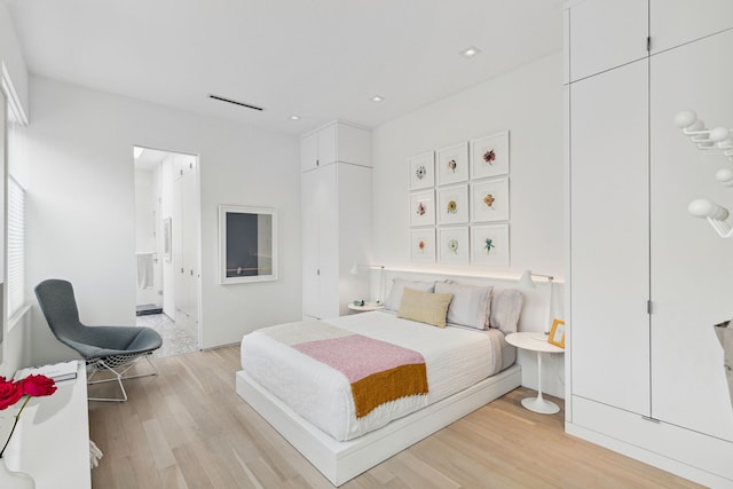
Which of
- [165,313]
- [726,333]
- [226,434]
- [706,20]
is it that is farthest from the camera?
[165,313]

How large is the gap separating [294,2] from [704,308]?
3187 millimetres

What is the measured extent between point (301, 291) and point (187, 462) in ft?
10.7

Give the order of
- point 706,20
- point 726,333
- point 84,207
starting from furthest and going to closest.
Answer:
point 84,207, point 706,20, point 726,333

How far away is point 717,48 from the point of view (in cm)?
198

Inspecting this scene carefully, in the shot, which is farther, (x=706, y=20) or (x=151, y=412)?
(x=151, y=412)

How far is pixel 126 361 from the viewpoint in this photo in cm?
326

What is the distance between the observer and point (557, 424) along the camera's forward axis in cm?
273

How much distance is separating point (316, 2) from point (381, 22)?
51 cm

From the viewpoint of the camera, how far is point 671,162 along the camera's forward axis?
214 cm

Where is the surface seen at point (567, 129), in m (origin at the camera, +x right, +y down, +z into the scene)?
(1.43, -0.82, 2.58)

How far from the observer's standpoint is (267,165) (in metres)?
5.15

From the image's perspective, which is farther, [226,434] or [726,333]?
[226,434]

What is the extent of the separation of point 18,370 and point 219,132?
3.21 meters

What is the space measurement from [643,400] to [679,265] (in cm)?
86

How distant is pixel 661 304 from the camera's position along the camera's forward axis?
2.18 meters

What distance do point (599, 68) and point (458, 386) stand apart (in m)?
2.47

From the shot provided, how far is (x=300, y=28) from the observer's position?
9.18 feet

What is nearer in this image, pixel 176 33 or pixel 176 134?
pixel 176 33

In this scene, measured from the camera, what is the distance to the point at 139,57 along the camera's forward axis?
126 inches

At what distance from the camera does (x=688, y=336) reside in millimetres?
2082

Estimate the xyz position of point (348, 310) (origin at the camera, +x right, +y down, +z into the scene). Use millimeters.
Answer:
(-238, 890, 4840)

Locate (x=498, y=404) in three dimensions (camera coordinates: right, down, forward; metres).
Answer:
(1.13, 1.36, 3.07)
